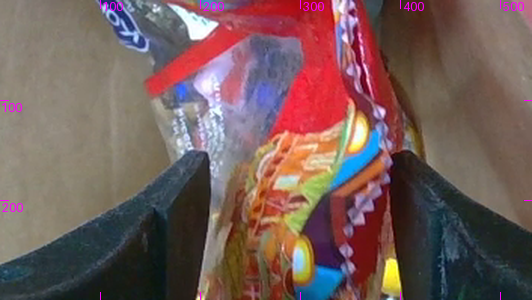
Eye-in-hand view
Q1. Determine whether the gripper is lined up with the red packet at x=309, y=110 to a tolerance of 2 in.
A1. Yes

